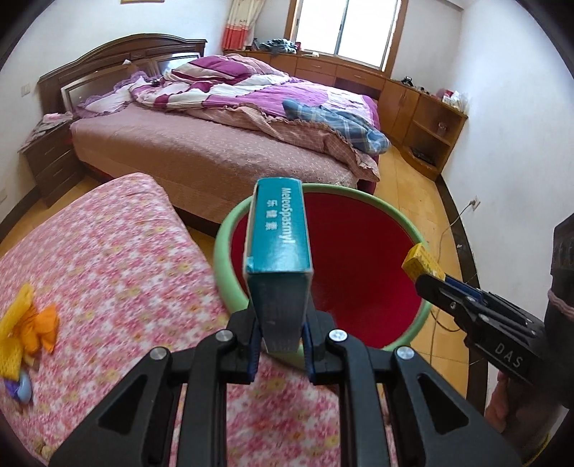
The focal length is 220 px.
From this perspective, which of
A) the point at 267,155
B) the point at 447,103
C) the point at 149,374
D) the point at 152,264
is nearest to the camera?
the point at 149,374

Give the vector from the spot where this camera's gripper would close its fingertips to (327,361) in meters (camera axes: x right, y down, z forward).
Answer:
(0.015, 0.009, -0.063)

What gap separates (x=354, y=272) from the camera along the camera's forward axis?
1.166 feet

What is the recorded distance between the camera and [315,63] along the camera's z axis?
213.0 cm

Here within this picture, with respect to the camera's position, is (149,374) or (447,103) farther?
(447,103)

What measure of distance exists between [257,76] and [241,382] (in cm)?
175.4

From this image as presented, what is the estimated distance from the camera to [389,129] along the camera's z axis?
221.3cm

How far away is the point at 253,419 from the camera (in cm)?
12.1

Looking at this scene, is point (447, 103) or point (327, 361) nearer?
point (327, 361)

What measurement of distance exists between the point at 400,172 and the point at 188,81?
1.922 metres

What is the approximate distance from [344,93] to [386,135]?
1063 mm

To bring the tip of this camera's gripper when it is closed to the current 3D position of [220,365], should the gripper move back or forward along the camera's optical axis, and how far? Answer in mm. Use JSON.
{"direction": "back", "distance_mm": 67}

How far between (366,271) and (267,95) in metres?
1.083

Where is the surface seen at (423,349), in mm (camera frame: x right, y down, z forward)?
(592, 476, 710)

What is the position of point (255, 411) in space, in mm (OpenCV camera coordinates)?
(-21, 129, 125)

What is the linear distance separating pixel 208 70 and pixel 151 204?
145.3cm

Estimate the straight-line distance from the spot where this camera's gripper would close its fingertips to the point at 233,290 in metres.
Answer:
0.055

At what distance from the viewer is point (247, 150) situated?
24.62 inches

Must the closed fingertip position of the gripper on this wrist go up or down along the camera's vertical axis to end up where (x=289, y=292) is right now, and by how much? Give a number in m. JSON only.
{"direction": "up", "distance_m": 0.018}

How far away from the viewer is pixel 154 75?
145.6 centimetres

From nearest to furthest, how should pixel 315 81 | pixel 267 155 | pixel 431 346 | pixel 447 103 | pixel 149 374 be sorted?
pixel 149 374, pixel 267 155, pixel 431 346, pixel 447 103, pixel 315 81

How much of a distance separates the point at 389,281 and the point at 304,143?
0.498m

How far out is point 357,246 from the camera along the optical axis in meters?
0.335

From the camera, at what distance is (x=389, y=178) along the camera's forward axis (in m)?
1.634

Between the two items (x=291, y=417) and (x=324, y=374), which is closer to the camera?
(x=324, y=374)

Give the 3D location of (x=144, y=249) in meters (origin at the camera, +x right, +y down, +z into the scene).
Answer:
(-0.156, 0.014, 0.211)

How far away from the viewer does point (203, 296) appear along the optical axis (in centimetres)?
18.5
